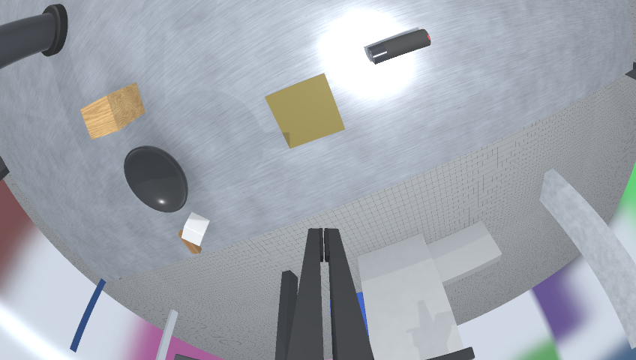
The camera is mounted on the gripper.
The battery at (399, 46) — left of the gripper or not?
No
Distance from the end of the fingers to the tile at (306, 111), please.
181 mm
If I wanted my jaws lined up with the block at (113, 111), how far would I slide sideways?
244 mm to the left
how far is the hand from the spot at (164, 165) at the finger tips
299 mm
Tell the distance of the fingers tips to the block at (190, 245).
379 mm
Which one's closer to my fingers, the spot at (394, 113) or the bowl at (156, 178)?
The spot at (394, 113)
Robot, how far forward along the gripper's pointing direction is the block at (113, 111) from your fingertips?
125 mm
